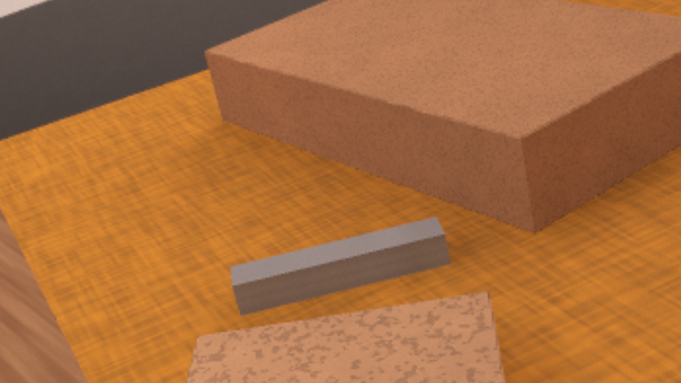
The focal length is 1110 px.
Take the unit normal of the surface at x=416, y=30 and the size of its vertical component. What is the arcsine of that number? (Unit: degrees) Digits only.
90
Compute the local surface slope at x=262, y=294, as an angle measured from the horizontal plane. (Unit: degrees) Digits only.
90
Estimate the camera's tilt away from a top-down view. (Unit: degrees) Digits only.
65
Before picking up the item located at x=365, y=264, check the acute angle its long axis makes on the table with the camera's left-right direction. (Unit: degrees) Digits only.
8
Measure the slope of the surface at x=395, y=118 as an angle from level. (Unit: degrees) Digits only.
90
